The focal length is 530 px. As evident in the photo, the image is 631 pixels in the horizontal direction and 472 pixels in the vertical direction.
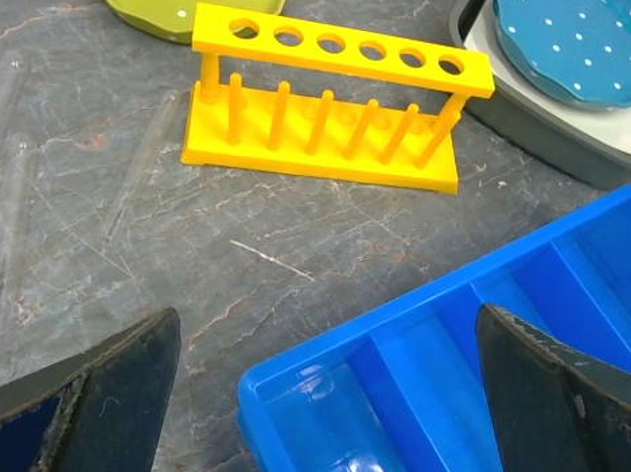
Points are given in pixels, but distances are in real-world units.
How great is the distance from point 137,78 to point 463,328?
0.336 m

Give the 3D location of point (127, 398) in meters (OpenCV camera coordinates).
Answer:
(-0.040, 0.035, 0.111)

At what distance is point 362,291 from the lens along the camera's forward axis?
1.321 ft

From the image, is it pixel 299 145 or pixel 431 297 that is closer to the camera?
pixel 431 297

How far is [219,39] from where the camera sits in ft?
1.220

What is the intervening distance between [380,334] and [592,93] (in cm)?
34.6

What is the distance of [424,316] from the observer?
0.374m

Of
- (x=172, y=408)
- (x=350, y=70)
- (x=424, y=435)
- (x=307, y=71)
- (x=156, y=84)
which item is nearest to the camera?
(x=424, y=435)

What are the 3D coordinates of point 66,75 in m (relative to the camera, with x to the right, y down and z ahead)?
(-0.204, -0.131, 0.442)

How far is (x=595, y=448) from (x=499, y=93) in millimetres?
433

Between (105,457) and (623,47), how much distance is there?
2.012 feet

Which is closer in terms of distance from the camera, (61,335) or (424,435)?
(424,435)

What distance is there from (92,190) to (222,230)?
0.330 feet

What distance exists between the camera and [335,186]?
0.444 meters

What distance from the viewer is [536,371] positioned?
0.339 ft

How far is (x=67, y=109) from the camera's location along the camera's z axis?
427mm

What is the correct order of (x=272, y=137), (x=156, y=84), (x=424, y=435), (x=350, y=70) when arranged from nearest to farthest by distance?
1. (x=424, y=435)
2. (x=350, y=70)
3. (x=272, y=137)
4. (x=156, y=84)

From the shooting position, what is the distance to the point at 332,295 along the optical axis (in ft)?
1.299

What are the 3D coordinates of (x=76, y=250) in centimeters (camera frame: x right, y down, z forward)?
(-16.7, 1.1, 37.3)

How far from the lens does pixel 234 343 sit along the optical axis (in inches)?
14.31

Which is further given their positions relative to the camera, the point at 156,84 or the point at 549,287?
the point at 156,84

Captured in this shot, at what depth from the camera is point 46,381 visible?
0.094m

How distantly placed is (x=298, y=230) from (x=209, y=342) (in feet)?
0.367
